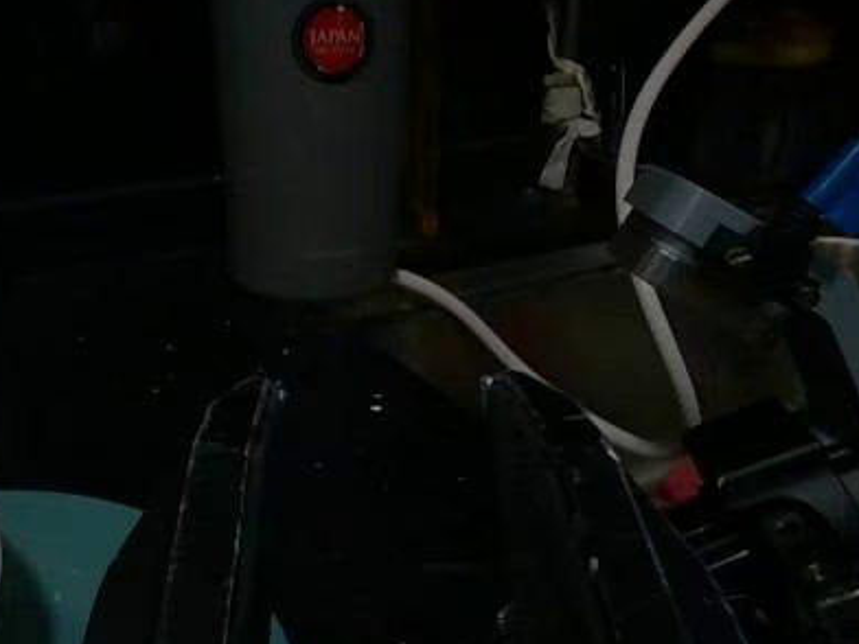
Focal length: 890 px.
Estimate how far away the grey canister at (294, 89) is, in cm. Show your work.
Real size ≈ 11.2 cm
Edge pixels: (220, 89), (406, 89)
Size in the image = 406 - 220 = 186 px
Depth = focal length * real size / size in the image = 890 * 11.2 / 186 = 53.6 cm
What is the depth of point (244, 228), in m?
0.562
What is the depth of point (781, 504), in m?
0.232
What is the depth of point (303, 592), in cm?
30.4
